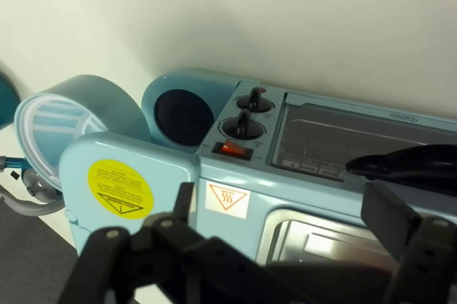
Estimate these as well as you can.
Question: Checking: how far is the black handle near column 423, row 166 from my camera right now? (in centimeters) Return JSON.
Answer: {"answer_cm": 22.5}

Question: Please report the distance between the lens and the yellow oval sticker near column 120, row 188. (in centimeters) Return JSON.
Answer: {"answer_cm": 26.3}

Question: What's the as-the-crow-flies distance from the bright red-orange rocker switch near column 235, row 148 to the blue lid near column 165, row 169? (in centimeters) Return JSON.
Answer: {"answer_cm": 5.6}

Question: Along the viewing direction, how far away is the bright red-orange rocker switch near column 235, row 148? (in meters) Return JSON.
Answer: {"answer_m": 0.243}

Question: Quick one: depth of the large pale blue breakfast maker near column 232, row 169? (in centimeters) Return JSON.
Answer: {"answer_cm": 23.1}

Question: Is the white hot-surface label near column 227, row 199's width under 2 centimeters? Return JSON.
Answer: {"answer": false}

